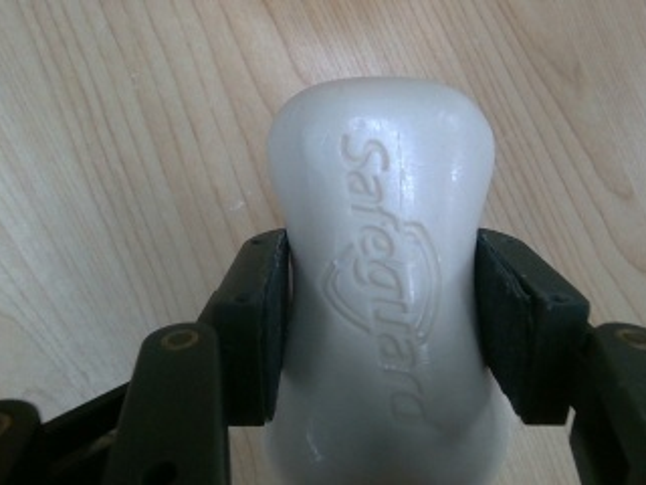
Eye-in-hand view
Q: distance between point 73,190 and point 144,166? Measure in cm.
About 2.5 cm, straight-line.
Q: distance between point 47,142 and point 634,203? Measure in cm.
About 21.2 cm, straight-line.
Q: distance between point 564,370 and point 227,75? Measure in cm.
About 13.6 cm, straight-line.
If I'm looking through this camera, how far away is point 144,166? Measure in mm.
153 mm, roughly.
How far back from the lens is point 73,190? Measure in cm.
Looks like 15.2 cm.
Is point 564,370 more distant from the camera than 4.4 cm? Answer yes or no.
yes
